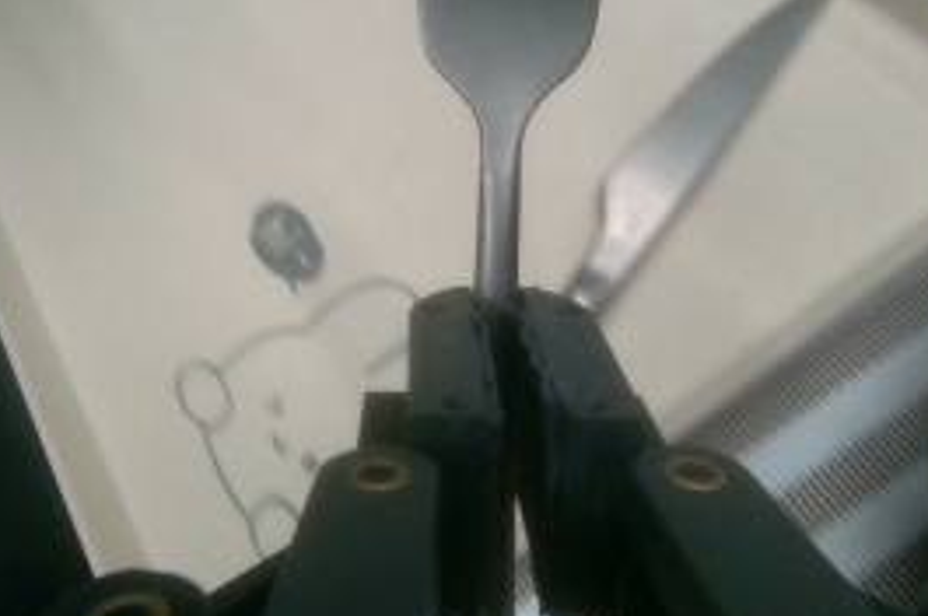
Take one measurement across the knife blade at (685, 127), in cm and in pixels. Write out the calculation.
True size ≈ 2.0 cm
Opposite edges: (662, 111), (719, 152)
Size in pixels = sqrt((719 - 662)^2 + (152 - 111)^2) = 70 px
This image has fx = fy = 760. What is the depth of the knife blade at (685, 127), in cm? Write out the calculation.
Distance from the camera = focal length * true size / size in pixels = 760 * 2.0 / 70 = 21.7 cm
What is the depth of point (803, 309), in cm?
18.6
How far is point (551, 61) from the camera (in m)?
0.090
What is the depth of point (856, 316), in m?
0.185
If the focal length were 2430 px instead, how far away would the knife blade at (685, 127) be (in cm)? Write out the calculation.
Distance from the camera = focal length * true size / size in pixels = 2430 * 2.0 / 70 = 69.4 cm
